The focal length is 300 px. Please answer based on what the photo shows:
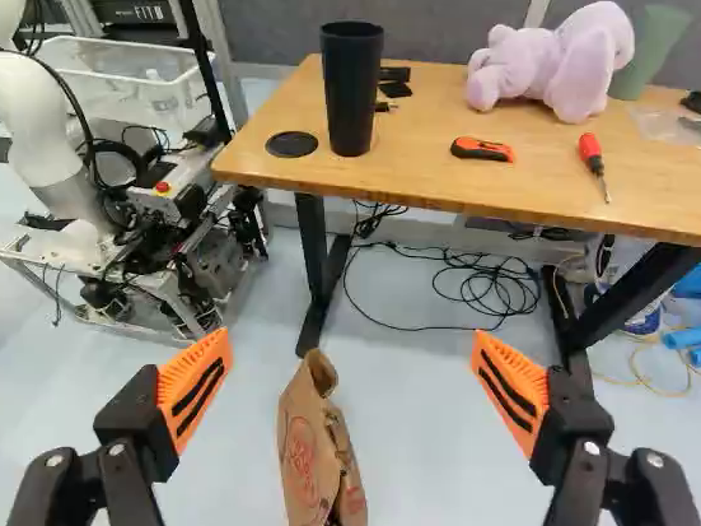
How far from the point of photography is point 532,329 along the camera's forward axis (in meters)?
1.097

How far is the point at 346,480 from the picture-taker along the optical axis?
0.536 m

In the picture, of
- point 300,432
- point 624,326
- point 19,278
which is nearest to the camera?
point 300,432

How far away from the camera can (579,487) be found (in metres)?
0.089

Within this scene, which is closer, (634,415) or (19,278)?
(634,415)

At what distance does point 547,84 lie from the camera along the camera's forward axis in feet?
1.957

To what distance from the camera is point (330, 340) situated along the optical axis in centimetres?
105.8

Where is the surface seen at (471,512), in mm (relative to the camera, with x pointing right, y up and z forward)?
(310, -641, 740)

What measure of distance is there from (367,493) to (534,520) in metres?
0.431

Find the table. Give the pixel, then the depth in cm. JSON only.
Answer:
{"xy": [410, 156], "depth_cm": 52.3}

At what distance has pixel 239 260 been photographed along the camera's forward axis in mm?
1118

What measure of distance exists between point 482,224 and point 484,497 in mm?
925

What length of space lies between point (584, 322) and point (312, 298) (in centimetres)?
88.8

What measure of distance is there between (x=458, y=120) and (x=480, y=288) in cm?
78.4

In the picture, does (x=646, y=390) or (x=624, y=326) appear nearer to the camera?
(x=646, y=390)

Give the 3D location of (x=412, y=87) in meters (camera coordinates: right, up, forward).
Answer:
(0.144, 0.405, 0.714)

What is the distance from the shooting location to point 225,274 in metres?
1.033

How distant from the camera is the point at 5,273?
4.132 feet
